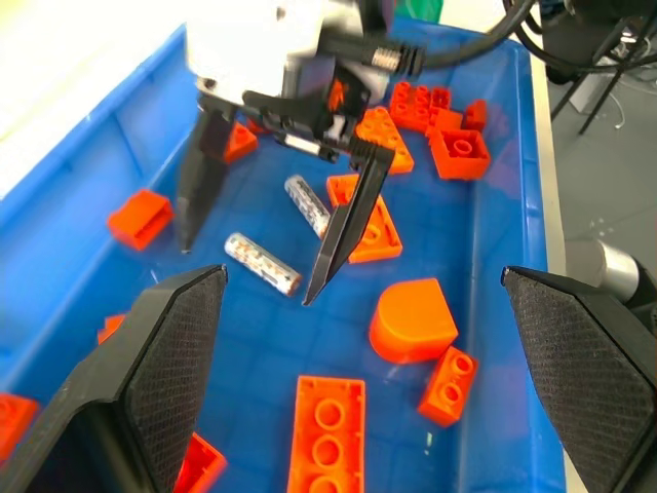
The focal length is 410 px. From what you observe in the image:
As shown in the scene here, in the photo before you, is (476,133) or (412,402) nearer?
(412,402)

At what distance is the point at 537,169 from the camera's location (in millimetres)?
208

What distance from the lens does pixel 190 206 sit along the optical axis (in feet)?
0.668

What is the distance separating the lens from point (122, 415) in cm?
5.6

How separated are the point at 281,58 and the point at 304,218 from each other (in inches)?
4.84

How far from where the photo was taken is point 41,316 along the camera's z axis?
18.7cm

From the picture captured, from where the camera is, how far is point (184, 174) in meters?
0.200

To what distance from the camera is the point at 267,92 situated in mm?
141

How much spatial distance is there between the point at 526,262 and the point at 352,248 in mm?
77

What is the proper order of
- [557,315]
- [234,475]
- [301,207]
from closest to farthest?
[557,315] < [234,475] < [301,207]

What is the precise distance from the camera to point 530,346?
87 mm

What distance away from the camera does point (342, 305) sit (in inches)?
8.47

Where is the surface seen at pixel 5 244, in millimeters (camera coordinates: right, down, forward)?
(-134, -2, 165)

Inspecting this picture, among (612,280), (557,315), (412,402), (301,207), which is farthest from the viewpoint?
(612,280)

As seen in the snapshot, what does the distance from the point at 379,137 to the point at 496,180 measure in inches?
3.24

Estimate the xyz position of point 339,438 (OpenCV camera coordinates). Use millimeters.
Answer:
(4, 78, 167)

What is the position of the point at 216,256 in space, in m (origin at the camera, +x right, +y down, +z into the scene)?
(-0.063, 0.004, 0.226)

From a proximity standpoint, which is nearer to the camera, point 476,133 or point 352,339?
point 352,339

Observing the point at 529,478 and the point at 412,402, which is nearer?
the point at 529,478

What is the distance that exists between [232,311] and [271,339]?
26 mm

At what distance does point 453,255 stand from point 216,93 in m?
0.156

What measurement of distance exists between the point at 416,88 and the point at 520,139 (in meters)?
0.119

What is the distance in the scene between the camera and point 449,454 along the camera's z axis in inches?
6.98
